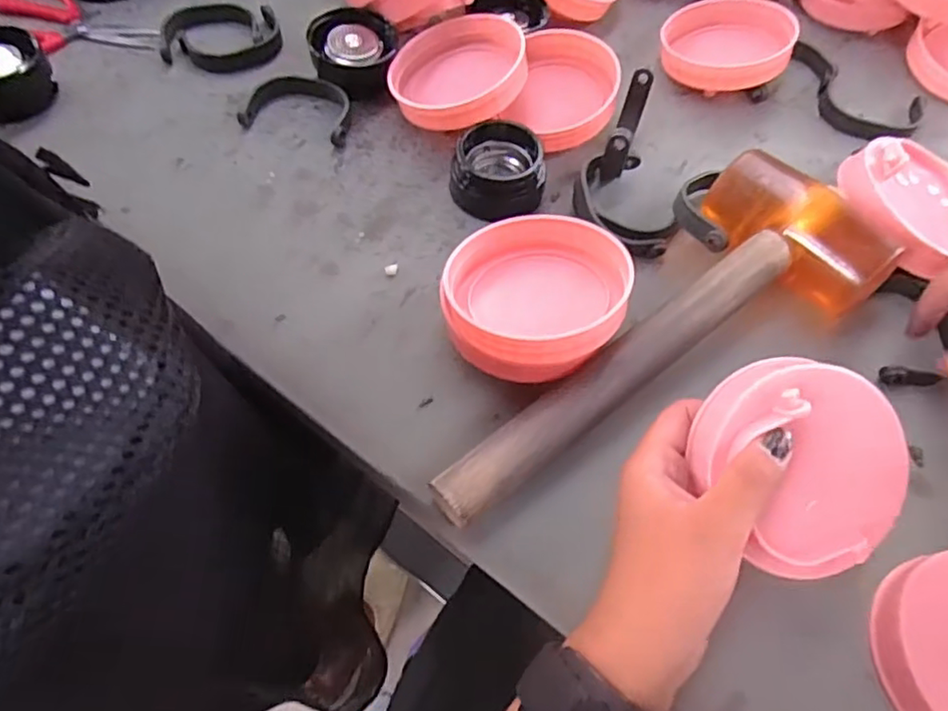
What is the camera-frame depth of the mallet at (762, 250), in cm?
34.0
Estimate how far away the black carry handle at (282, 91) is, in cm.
43.6
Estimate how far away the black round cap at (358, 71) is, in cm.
44.4
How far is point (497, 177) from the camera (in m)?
0.38
